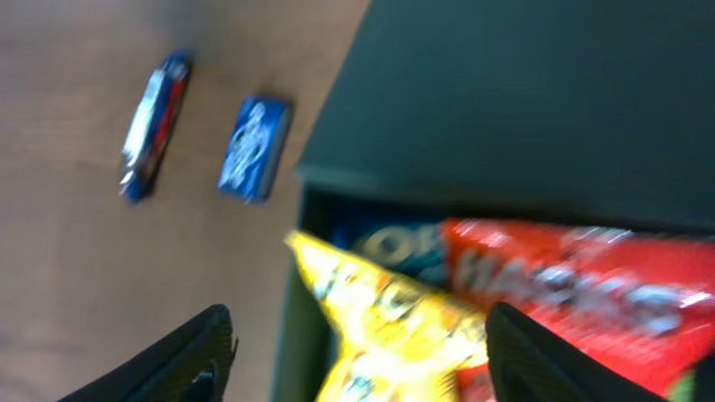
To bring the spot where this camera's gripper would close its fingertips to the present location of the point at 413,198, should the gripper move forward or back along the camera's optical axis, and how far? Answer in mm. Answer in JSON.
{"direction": "forward", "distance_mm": 88}

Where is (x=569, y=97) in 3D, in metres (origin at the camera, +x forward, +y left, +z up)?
(0.174, -0.104, 0.049)

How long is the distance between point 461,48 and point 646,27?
9.3cm

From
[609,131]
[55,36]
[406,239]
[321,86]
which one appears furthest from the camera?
[55,36]

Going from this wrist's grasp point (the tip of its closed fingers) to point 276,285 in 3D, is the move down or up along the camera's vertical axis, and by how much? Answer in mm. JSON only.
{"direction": "down", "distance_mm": 32}

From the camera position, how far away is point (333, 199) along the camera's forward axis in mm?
225

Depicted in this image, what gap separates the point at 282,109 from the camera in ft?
0.902

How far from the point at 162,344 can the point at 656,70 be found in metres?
0.226

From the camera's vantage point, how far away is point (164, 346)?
0.072 m

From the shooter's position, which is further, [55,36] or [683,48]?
[55,36]

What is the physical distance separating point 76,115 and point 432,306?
16.70 inches

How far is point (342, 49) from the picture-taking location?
284 mm

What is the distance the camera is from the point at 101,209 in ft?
1.175

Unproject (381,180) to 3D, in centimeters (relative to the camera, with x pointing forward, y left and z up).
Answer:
(17.5, -1.3, 0.9)

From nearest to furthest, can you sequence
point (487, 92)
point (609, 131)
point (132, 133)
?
point (609, 131) < point (487, 92) < point (132, 133)

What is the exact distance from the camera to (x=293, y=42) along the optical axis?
0.985ft

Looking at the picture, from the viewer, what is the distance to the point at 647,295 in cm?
14.9

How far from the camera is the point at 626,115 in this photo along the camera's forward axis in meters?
0.161

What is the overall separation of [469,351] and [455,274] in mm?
41

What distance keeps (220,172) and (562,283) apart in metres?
0.264

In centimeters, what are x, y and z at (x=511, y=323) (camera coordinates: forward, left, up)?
(8.1, -3.5, -2.8)

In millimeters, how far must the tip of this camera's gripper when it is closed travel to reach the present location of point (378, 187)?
92

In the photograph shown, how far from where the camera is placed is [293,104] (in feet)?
0.963

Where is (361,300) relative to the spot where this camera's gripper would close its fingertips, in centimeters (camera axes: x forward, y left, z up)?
(7.9, -0.4, -1.4)

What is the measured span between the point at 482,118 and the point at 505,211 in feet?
0.156

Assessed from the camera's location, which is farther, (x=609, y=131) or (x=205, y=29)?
(x=205, y=29)
